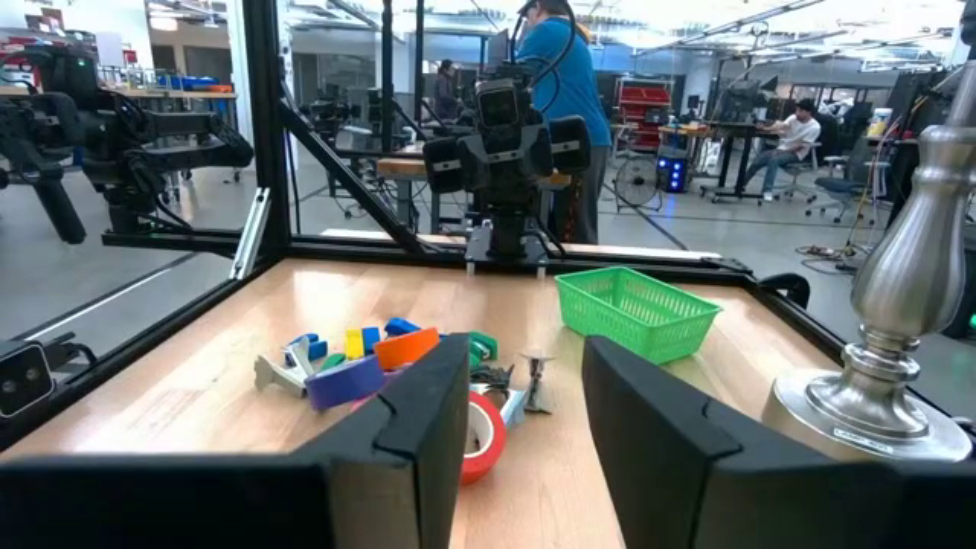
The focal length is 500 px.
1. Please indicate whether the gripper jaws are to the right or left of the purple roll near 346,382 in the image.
Right.
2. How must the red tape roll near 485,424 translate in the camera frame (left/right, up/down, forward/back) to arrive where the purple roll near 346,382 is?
Left: 10.7cm / up: 2.3cm / forward: 3.3cm.
